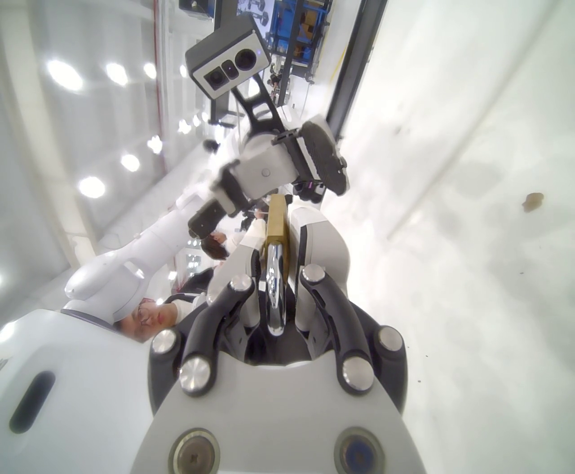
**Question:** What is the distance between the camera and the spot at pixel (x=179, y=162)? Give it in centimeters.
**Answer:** The camera is 524.6cm from the spot at pixel (x=179, y=162).

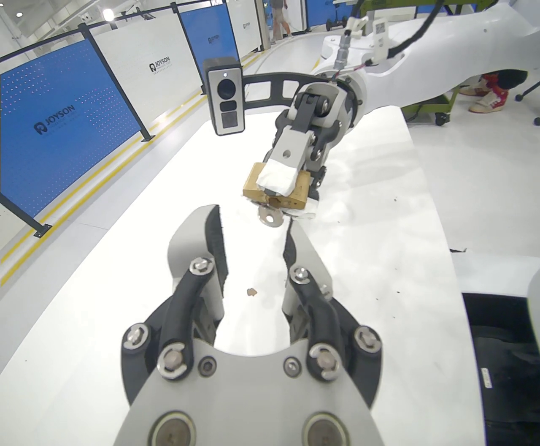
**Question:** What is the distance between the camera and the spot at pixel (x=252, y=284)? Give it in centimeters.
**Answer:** The camera is 27.8cm from the spot at pixel (x=252, y=284).

